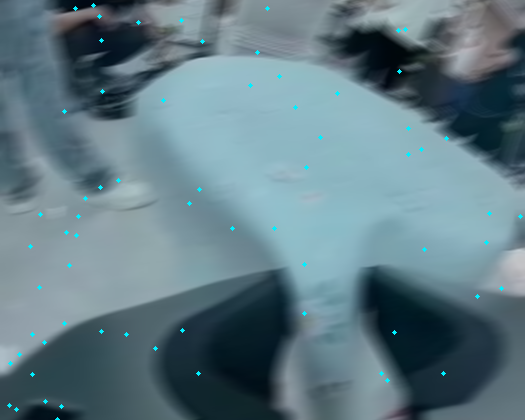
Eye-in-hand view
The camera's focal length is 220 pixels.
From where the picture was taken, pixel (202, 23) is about 203 centimeters away.
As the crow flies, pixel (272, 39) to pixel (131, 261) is 110 centimeters.
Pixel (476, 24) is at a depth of 186 centimeters.
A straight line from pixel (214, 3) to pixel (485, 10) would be 448 centimeters long.
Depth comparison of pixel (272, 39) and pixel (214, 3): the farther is pixel (214, 3).
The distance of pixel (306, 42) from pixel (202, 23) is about 187 centimeters.
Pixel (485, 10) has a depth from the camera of 163 centimeters.
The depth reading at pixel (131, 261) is 77 centimeters.
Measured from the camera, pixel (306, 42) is 92 centimeters away.
